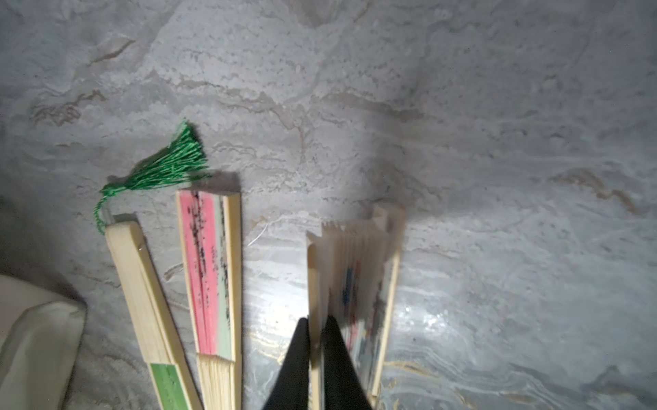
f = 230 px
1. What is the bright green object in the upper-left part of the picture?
It is a green tassel made of threads on a cord.
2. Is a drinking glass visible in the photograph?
No, there is none.
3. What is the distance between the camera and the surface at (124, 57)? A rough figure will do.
13 centimetres
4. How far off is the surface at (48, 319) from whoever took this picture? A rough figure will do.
21 centimetres
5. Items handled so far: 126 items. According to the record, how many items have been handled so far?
126 items
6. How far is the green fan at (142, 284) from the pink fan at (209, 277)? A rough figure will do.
6 centimetres
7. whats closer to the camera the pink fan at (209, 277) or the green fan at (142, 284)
The pink fan
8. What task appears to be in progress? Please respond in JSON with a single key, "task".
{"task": "handling folding fans with a gripper"}
